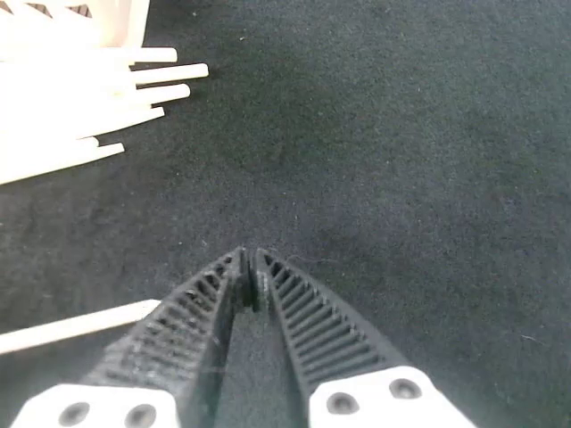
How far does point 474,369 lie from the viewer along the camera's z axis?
6.51 inches

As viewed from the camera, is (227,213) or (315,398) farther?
(227,213)

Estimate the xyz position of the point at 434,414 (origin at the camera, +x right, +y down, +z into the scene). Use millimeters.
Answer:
(28, 37, 74)

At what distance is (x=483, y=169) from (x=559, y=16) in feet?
0.358

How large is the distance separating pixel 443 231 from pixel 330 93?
8.5 centimetres

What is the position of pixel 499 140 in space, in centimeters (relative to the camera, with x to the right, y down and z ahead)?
(10.6, -3.3, 19.7)

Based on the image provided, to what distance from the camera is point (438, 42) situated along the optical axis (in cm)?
21.3

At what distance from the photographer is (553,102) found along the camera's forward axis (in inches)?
8.05

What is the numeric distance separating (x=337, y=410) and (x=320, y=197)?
115mm

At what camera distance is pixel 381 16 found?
0.216 metres

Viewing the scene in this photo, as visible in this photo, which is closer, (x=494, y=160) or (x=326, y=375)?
(x=326, y=375)

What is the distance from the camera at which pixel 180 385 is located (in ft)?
0.271

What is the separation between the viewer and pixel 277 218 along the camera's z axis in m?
0.180

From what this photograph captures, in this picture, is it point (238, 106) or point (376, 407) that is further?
point (238, 106)

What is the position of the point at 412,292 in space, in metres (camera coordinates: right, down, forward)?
(0.056, 0.036, 0.174)

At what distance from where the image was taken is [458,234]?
0.182m

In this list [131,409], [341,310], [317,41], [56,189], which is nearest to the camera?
[131,409]

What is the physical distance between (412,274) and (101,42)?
0.173m

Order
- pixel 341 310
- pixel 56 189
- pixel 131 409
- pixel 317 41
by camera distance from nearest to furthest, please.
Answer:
pixel 131 409 → pixel 341 310 → pixel 56 189 → pixel 317 41

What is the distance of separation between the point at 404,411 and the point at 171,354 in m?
0.050

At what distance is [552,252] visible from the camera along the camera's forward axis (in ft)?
0.596

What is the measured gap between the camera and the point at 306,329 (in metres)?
0.100

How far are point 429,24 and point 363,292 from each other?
146mm
